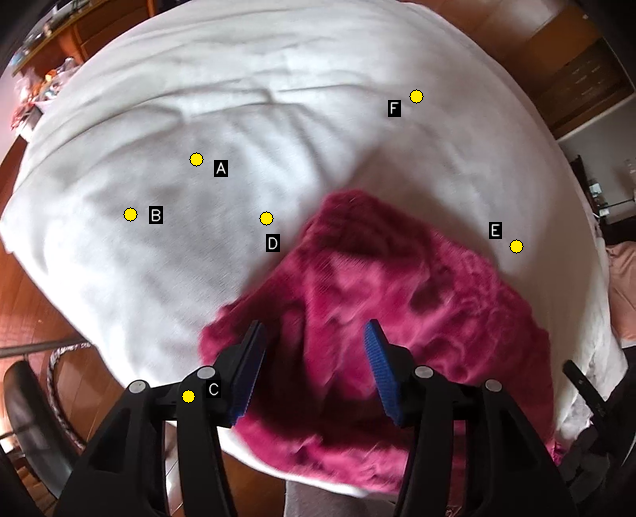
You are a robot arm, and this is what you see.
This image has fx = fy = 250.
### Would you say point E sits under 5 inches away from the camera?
nope

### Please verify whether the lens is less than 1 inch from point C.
nope

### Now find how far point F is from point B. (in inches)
14.4

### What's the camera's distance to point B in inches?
7.2

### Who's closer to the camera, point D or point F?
point D

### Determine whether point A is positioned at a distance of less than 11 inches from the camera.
yep

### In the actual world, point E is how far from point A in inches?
16.5

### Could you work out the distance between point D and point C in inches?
6.9

